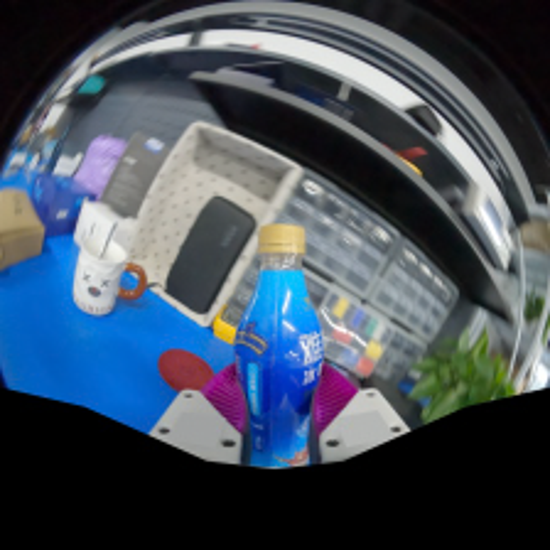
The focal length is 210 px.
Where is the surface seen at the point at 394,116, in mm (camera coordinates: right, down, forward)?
(291, -388, 352)

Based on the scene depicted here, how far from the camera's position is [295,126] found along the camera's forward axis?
0.372m

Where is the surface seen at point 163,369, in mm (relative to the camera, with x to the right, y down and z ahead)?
(-152, 129, 238)

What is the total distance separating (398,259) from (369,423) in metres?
0.470

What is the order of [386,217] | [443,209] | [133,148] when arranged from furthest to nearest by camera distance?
1. [386,217]
2. [133,148]
3. [443,209]

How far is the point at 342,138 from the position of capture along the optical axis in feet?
1.046

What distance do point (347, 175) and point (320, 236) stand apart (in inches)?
7.53

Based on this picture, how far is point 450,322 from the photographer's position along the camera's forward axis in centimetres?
61.9

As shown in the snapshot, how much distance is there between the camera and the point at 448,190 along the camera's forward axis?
33.3 centimetres

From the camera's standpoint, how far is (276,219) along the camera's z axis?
1.509 ft

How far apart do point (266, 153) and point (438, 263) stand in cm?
64.3

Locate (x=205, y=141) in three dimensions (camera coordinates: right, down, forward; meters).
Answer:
(-0.160, -0.298, 0.394)

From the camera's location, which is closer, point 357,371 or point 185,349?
point 185,349

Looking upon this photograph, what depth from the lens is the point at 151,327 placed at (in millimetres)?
296

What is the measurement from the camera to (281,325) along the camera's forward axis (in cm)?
9.8

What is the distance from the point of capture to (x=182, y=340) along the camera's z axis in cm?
32.3

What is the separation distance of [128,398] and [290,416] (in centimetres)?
19.6

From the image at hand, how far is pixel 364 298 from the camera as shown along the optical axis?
18.70 inches

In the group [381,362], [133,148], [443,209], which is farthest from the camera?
[381,362]

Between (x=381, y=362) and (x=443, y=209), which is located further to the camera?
(x=381, y=362)

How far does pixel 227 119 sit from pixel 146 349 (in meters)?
0.610

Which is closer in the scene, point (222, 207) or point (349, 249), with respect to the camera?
point (222, 207)

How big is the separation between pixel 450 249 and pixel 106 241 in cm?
72.5
